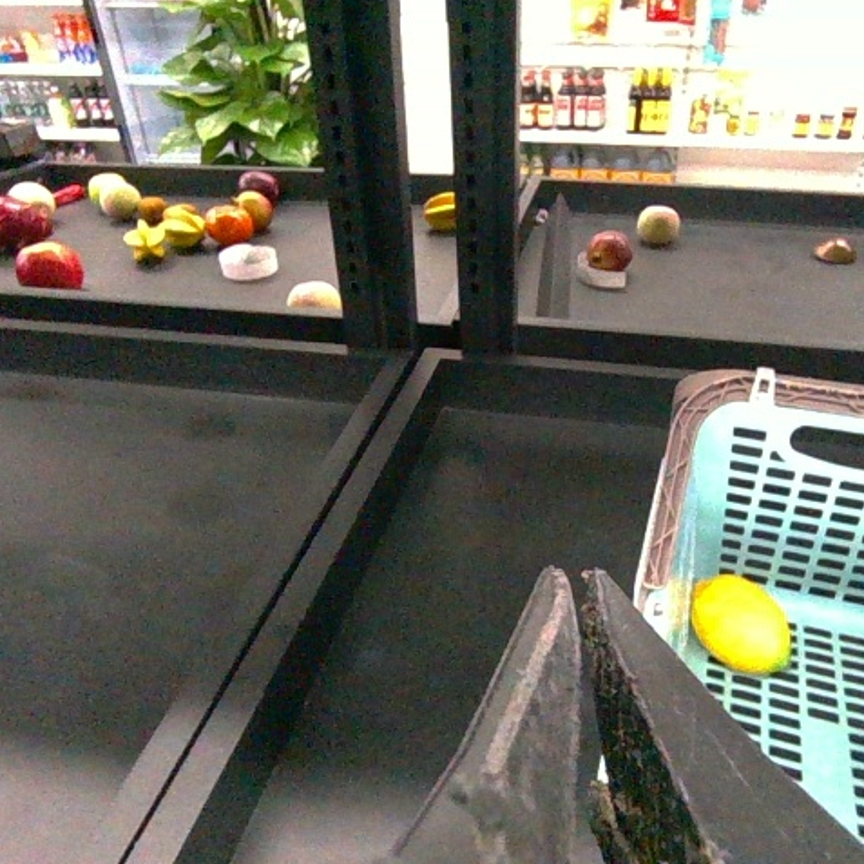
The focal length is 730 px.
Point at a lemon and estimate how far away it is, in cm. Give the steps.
Pixel: (741, 624)
Opposite edges: (741, 576), (741, 671)
Apparent size = 671 - 576 = 95 px
Real size ≈ 6.9 cm
Depth = focal length · real size / apparent size = 730 · 6.9 / 95 = 53.0 cm
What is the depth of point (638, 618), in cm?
8.4
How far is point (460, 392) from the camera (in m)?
0.891
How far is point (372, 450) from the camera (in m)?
0.725
